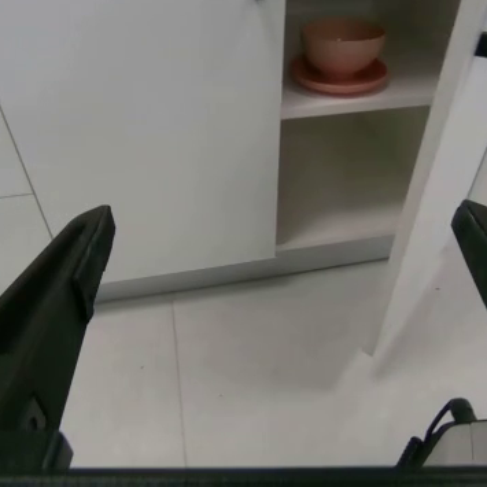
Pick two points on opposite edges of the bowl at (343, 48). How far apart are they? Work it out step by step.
Actual size: about 12.5 cm
Opposite edges: (303, 48), (380, 48)
Size in pixels = 380 - 303 = 77 px
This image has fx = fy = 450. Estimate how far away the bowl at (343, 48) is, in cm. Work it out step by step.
Depth = focal length * actual size / size in pixels = 450 * 12.5 / 77 = 73.1 cm
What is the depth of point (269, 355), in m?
0.840
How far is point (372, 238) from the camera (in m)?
0.934
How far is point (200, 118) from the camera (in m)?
0.649
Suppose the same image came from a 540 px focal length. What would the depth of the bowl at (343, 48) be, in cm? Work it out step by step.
Depth = focal length * actual size / size in pixels = 540 * 12.5 / 77 = 87.7 cm
